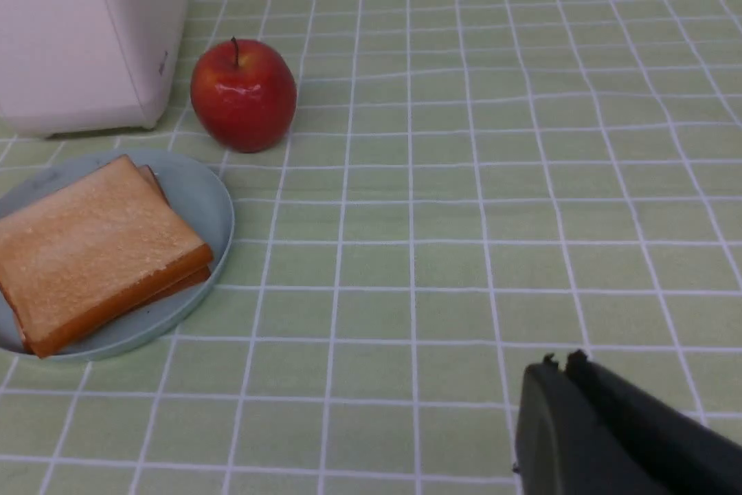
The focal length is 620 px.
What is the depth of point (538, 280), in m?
0.376
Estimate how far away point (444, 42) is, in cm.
56.5
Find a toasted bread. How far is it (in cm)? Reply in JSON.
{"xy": [98, 246], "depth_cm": 38.9}
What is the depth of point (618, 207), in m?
0.409
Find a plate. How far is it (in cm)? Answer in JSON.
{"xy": [196, 191], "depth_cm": 45.2}
